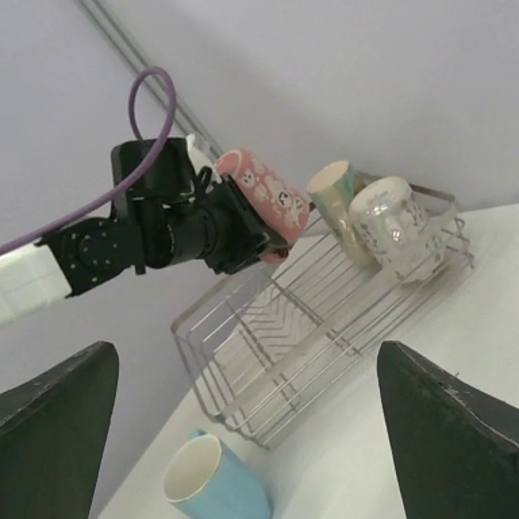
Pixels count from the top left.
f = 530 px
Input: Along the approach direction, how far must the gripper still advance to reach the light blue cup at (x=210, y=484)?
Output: About 0.105m, forward only.
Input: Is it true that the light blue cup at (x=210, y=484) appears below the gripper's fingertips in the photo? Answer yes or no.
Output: Yes.
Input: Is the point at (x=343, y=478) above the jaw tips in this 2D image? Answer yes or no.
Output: No.
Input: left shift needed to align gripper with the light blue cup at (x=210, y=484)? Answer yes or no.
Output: Yes.
